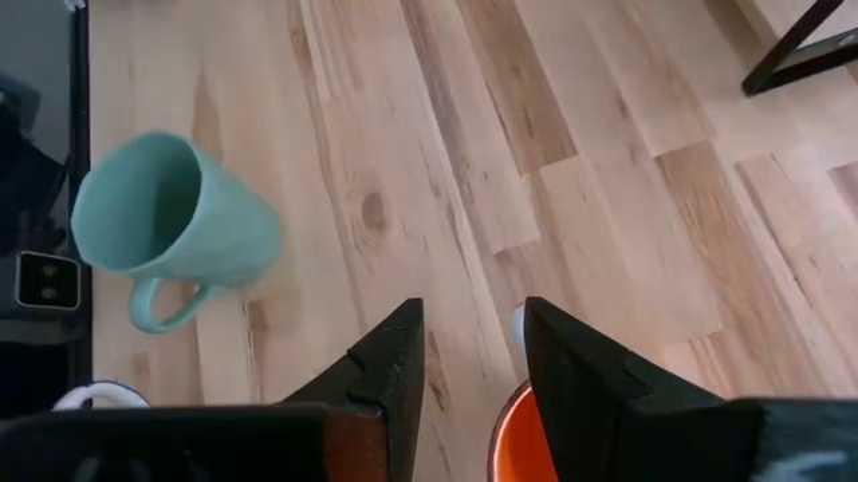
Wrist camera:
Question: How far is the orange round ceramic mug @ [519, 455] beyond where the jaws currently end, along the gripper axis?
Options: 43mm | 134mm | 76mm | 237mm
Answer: 43mm

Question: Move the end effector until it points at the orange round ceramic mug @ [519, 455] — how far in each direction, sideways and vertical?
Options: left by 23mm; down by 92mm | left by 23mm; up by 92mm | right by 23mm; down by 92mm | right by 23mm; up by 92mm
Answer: right by 23mm; down by 92mm

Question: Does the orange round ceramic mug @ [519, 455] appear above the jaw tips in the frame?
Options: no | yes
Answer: no

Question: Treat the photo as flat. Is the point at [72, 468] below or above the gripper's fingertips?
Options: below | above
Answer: below

